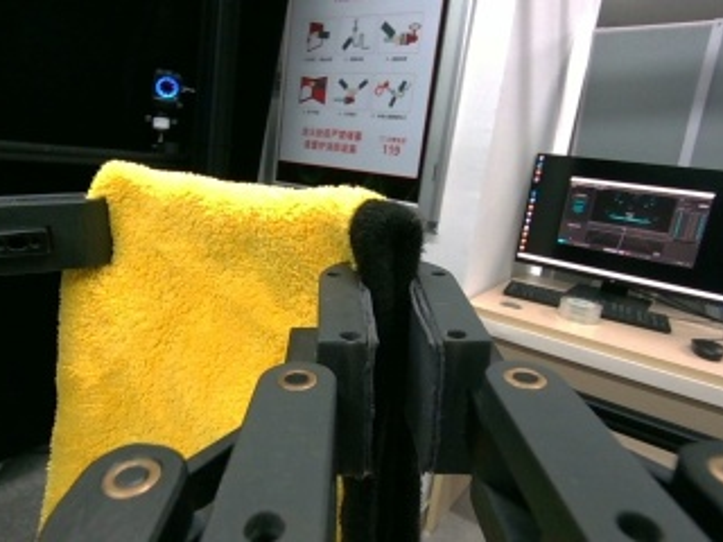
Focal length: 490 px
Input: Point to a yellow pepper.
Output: not in frame
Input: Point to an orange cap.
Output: can't see any orange cap
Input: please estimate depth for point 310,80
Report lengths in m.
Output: 1.5 m
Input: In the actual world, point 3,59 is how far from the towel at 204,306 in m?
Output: 1.2 m
